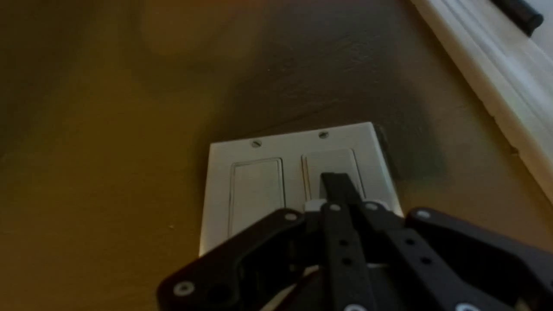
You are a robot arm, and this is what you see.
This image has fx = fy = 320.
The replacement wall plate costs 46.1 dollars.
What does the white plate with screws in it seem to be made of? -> It seems to be made of plastic.
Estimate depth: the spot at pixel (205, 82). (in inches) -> ~11.1 inches.
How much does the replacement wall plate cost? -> The replacement wall plate costs 46.1 dollars.
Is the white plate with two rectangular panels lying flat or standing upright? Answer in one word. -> Flat
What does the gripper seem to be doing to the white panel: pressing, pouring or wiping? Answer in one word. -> Pressing
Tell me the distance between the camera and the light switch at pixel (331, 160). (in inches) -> ~7.9 inches.
